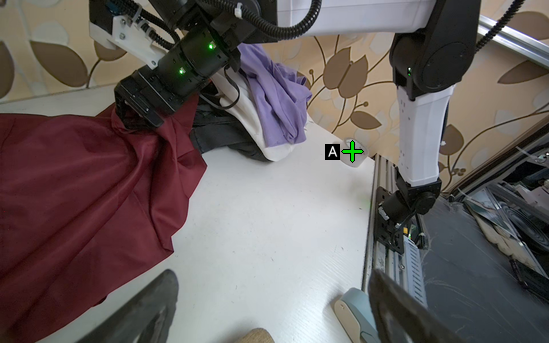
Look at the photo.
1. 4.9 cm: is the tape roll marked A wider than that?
yes
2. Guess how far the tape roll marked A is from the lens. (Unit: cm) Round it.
59 cm
